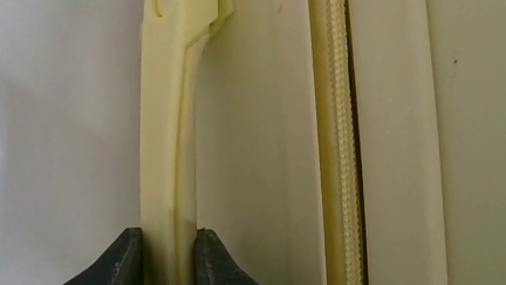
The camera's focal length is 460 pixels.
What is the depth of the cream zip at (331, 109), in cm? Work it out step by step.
True size ≈ 1.1 cm
Edge pixels: (318, 110), (353, 108)
Size in pixels = sqrt((353 - 318)^2 + (110 - 108)^2) = 35 px
Depth = focal length * true size / size in pixels = 460 * 1.1 / 35 = 14.5 cm
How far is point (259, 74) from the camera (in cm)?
14.6
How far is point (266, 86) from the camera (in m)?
0.144
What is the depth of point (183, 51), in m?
0.135
